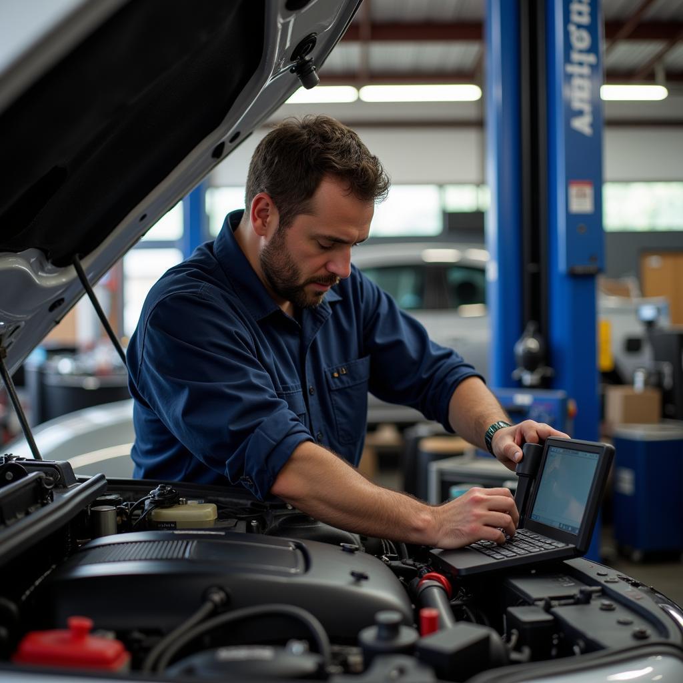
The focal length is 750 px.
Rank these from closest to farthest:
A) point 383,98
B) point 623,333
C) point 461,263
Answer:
point 623,333 → point 461,263 → point 383,98

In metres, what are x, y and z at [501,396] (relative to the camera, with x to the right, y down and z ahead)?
(0.70, 0.24, 3.27)

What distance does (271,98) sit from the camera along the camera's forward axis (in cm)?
147

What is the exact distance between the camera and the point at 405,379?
184 centimetres

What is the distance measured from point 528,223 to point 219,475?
248 cm

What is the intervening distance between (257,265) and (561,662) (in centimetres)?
104

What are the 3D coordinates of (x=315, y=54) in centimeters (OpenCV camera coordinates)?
(-5, -54, 139)

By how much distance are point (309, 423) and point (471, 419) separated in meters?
0.37

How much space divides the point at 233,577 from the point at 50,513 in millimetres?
263

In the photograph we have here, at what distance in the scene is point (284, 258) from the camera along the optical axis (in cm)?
154

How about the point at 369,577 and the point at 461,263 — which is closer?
the point at 369,577

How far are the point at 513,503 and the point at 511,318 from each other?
242 centimetres

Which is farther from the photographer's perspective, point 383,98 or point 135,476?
point 383,98

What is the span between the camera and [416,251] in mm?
5961

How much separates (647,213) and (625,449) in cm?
891

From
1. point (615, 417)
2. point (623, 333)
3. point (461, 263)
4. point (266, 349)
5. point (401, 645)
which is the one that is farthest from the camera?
point (461, 263)

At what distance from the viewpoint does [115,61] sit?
966 mm

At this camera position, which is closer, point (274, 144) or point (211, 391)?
point (211, 391)

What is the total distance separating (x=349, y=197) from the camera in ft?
4.89

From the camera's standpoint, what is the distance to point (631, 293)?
6449 mm

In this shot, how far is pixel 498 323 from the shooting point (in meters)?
3.53

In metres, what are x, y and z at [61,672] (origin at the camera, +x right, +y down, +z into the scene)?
(-0.26, 0.30, 0.68)

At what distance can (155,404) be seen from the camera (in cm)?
142
